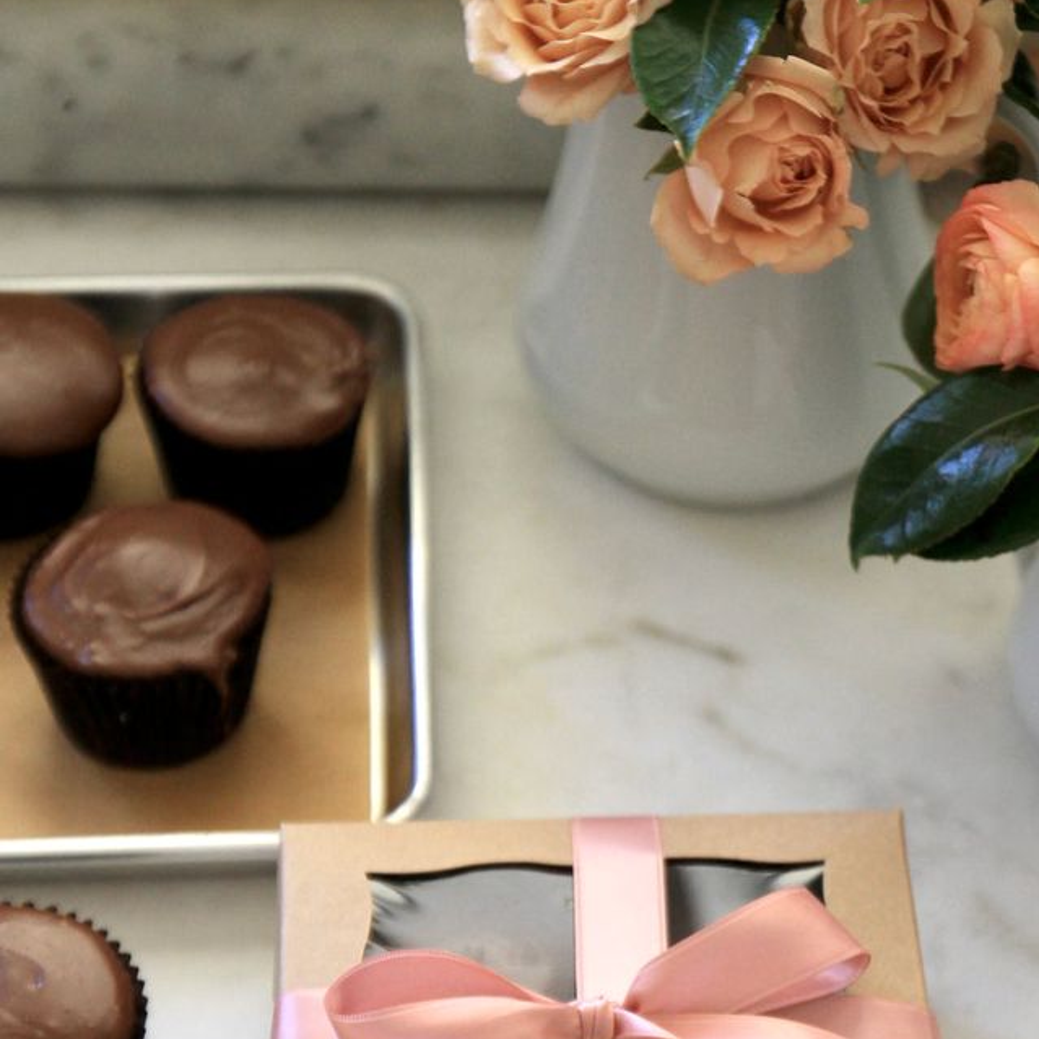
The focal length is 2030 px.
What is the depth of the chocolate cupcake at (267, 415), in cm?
94.6
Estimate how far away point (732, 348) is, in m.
0.925
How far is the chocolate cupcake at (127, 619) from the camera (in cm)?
85.3
